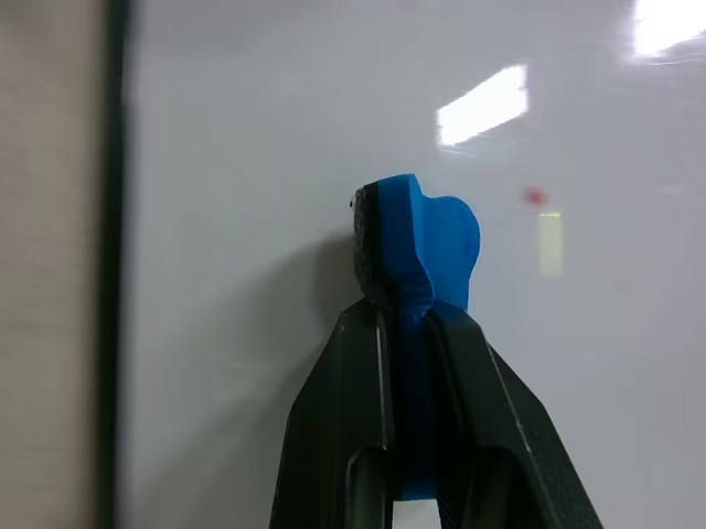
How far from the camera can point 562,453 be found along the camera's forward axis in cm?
6.1

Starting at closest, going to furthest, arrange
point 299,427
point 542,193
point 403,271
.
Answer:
point 299,427 < point 403,271 < point 542,193

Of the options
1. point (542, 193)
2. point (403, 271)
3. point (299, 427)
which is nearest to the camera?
point (299, 427)

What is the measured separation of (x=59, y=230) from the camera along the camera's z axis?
10.0 cm

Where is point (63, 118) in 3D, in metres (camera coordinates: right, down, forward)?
(-0.068, -0.035, 0.104)

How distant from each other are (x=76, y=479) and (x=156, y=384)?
2.7 cm

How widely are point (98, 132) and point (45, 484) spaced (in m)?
0.082

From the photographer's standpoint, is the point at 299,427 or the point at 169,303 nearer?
the point at 299,427

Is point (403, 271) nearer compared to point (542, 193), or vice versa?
point (403, 271)

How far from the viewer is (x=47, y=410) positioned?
0.094m

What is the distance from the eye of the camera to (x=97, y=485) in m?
0.097

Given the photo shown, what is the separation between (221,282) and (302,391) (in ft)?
0.150

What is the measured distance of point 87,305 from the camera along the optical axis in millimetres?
101

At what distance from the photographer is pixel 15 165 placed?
0.311 ft

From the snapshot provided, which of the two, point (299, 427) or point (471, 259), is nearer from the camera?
point (299, 427)

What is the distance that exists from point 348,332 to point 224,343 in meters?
0.038

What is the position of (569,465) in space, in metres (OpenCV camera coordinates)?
(0.031, 0.028, 0.060)

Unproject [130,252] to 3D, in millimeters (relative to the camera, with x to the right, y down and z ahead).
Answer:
(-52, -3, 104)

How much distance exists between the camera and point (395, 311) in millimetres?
85

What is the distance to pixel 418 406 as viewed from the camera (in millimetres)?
75

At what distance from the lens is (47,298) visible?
9.6 cm

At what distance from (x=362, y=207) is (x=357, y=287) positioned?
2.4 centimetres
